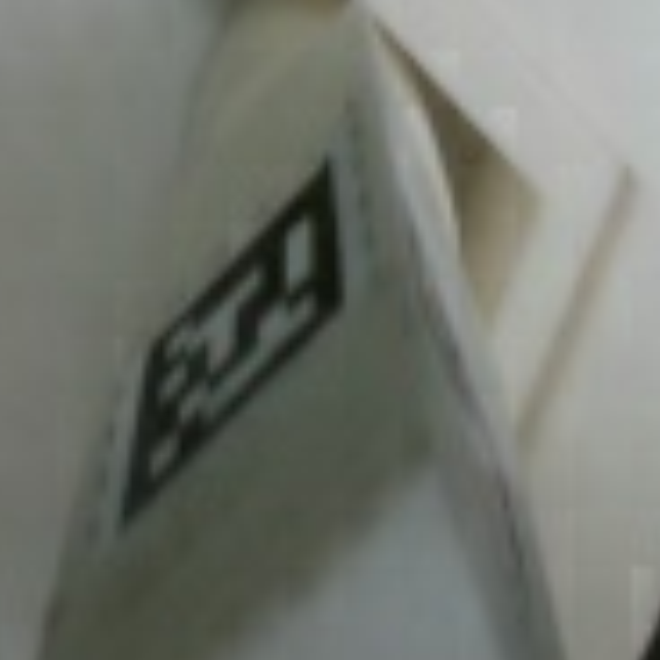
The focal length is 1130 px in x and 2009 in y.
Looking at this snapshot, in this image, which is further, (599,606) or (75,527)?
(599,606)

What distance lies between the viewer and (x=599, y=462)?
0.134 meters

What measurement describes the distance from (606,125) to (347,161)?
0.134 feet

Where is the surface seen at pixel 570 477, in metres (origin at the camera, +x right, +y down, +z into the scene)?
(0.028, 0.009, 0.134)

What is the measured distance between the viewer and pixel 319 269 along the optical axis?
0.088 m

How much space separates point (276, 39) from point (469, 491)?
0.068 metres

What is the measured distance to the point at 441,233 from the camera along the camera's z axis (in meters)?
0.112

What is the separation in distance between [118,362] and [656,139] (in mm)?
73

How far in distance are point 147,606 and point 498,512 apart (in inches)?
0.98

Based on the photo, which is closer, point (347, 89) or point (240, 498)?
point (240, 498)

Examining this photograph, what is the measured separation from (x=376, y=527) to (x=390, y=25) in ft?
0.202

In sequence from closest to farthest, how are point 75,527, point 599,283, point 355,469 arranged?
point 355,469 < point 75,527 < point 599,283

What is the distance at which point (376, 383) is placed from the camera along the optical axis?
72 mm

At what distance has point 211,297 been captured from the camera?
101 millimetres

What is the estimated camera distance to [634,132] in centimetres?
12.5

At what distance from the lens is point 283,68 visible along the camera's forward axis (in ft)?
0.410

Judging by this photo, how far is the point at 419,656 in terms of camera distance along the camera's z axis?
6.7cm

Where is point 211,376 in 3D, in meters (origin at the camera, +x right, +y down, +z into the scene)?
(-0.010, 0.002, 0.091)

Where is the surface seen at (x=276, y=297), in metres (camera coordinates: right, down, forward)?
(-0.004, -0.001, 0.091)

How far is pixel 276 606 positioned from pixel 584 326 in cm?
7.2

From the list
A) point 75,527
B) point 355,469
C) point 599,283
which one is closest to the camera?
point 355,469

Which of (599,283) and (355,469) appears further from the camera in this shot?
(599,283)

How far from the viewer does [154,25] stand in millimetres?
147
